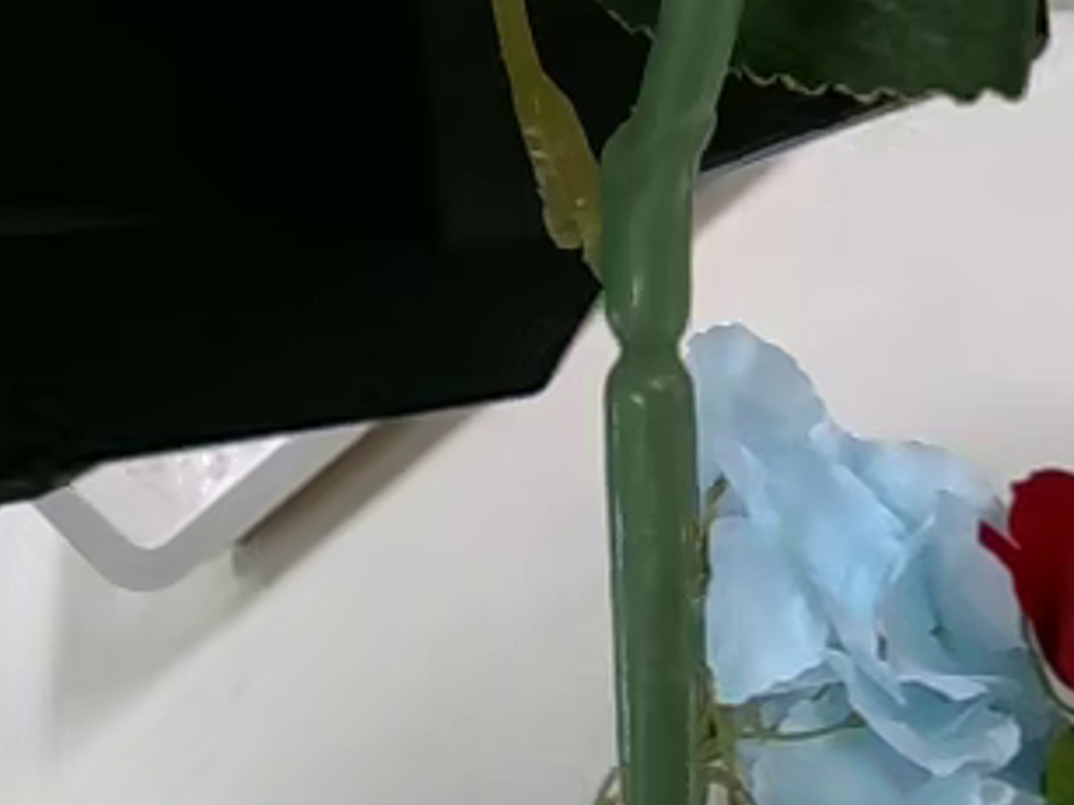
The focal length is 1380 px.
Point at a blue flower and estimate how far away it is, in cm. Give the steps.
Position in the image: (858, 645)
Edges: (722, 704), (1028, 649)
Span in the image = √((1028 - 722)² + (704 - 649)²) = 311 px
Actual span ≈ 6.4 cm
Depth = focal length × actual span / span in the image = 1380 × 6.4 / 311 = 28.4 cm
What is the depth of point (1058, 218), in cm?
45.6
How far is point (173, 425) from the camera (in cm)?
11.1
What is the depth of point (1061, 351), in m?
0.409
